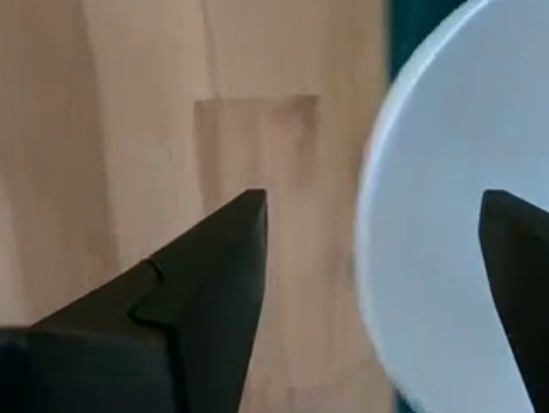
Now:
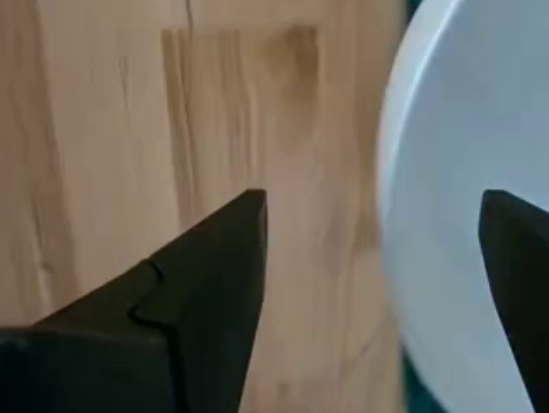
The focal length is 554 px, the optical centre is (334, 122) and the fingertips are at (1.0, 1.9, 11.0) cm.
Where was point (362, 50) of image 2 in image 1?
[353, 114]
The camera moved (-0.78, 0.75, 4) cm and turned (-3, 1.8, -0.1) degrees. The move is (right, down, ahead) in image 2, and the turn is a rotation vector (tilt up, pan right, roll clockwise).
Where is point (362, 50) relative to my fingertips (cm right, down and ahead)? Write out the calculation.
In image 1: (353, 114)
Lens distortion: small
Corrected for the turn = (353, 114) rotated by (3, -1.8, 0.1) degrees = (336, 85)
Parallax in y = 85 - 50 = 35 px
Pixels from centre = 85 - 122 = -37 px
Depth = (focal length × move down - pixels from centre × move ahead) / parallax = (554 × 0.75 - (-37) × 4) / 35 = (415.5 - (-148)) / 35 = 563.5 / 35 = 16.1 cm
Right of the camera = (x - centre x) × depth / focal length = (362 - 334) × 16.1 / 554 = 0.8 cm
Down from the camera = (y - centre y) × depth / focal length = (50 - 122) × 16.1 / 554 = -2.1 cm
Offset = (right, down, depth) - fingertips = (0.8, -2.1, 16.1) - (1.0, 1.9, 11.0) = (-0.2, -4.0, 5.1) cm
Between the fingers? no
